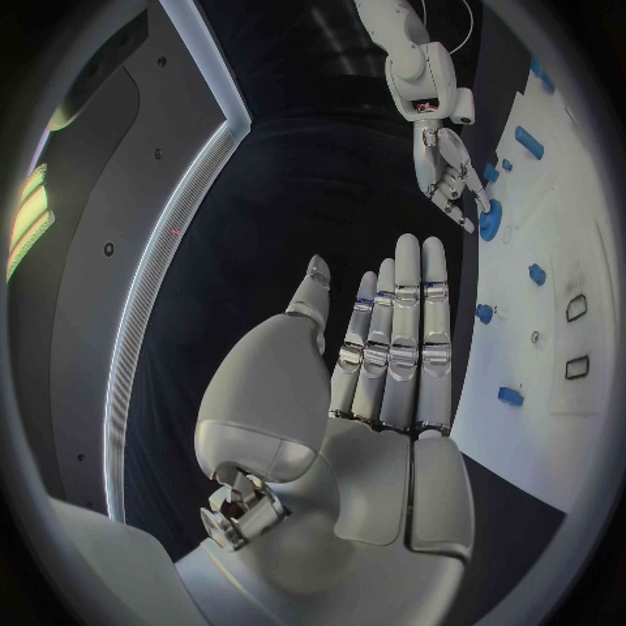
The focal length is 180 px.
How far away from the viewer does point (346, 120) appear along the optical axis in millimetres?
813

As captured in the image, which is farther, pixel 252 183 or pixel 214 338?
pixel 252 183

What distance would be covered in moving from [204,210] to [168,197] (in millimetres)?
284

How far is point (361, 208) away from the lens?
639 mm

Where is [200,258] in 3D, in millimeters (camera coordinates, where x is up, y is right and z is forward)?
(241, -644, 848)

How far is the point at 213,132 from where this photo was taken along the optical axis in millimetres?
944

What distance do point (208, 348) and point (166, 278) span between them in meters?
0.664

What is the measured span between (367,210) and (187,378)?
0.990 m

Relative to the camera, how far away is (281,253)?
0.689 m

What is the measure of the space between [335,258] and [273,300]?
0.852 feet

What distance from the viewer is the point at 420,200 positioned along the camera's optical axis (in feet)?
1.908

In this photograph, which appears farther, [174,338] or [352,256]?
[174,338]

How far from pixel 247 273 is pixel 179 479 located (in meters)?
0.902

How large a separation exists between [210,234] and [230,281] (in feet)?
1.170

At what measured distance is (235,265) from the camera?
74.8 centimetres

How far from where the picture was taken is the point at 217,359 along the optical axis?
664 millimetres

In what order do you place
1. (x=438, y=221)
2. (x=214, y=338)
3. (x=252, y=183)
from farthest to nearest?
(x=252, y=183)
(x=214, y=338)
(x=438, y=221)

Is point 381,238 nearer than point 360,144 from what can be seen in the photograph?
Yes

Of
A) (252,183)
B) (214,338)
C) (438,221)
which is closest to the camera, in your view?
(438,221)

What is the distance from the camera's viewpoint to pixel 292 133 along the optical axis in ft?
2.980

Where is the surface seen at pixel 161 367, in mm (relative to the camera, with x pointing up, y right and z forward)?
(-247, -880, 762)

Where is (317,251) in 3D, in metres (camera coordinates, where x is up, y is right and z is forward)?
(0.185, 0.006, 0.649)

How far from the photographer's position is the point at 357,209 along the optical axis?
0.643 metres
